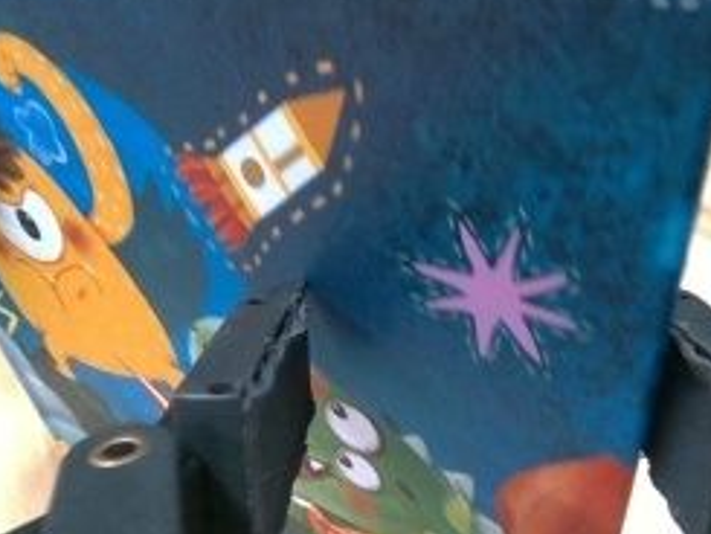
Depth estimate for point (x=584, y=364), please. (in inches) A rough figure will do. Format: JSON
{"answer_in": 3}

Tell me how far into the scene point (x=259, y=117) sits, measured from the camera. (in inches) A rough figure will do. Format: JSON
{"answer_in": 4}

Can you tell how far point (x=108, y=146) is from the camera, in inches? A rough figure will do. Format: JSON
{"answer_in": 5}

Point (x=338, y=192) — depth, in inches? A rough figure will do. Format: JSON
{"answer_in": 4}

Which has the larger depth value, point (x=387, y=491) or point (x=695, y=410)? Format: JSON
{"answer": "point (x=387, y=491)"}

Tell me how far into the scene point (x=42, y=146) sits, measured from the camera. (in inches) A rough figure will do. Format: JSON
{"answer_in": 5}

